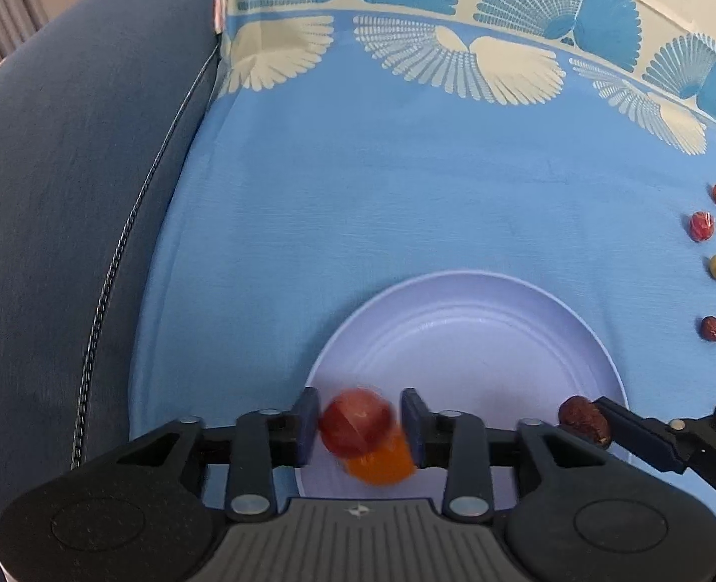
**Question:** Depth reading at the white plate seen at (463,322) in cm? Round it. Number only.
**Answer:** 21

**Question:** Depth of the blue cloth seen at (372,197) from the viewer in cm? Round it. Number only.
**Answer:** 27

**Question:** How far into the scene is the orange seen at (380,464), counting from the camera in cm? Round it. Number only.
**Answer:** 17

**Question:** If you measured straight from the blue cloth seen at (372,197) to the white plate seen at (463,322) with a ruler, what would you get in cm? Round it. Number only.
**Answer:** 12

